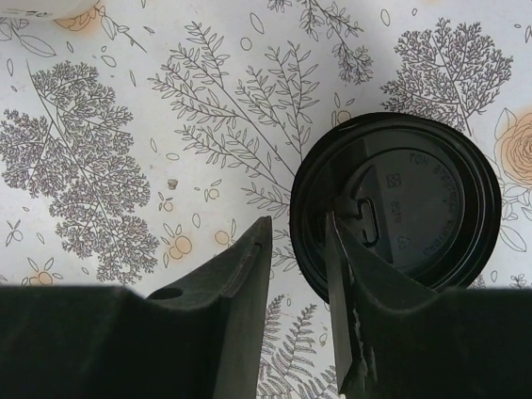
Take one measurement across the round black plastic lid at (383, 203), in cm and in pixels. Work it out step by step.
True span ≈ 9.8 cm
Opposite edges: (291, 212), (499, 193)
Apparent span = √((499 − 291)² + (212 − 193)²) = 209 px
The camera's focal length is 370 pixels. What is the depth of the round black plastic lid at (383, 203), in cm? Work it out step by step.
Depth = focal length × true span / apparent span = 370 × 9.8 / 209 = 17.3 cm
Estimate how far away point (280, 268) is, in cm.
21.6
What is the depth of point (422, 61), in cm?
18.2
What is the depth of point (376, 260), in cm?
9.8
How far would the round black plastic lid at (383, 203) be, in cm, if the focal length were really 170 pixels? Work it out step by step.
Depth = focal length × true span / apparent span = 170 × 9.8 / 209 = 8.0 cm
